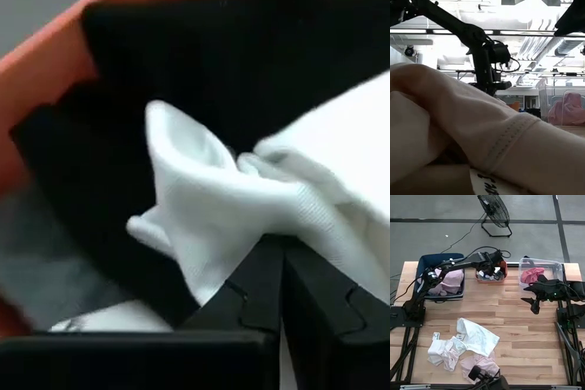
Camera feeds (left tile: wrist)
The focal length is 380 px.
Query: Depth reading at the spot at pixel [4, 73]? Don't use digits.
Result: nine centimetres
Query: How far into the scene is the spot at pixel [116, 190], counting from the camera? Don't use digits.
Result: ten centimetres
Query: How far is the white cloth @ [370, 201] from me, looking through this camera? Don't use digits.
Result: eight centimetres
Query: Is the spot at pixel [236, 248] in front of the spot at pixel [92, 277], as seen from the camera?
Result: yes
